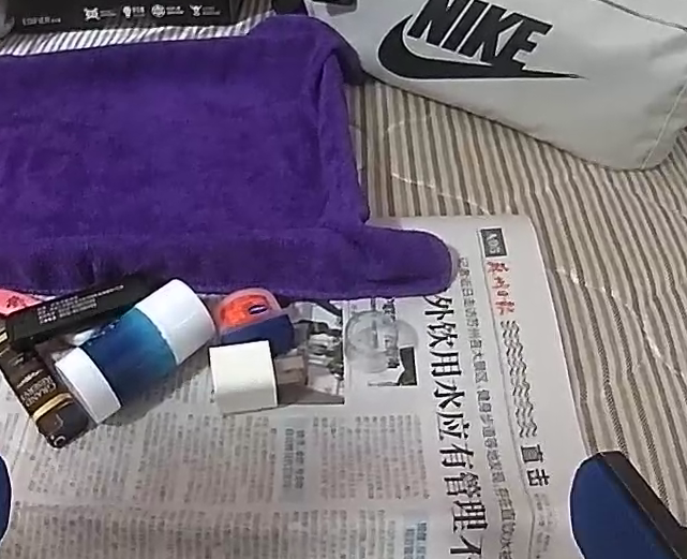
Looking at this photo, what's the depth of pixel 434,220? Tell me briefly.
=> 15.4 inches.
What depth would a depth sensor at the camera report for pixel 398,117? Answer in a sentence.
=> I'd estimate 18.4 inches.
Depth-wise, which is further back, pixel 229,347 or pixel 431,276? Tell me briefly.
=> Farther: pixel 431,276
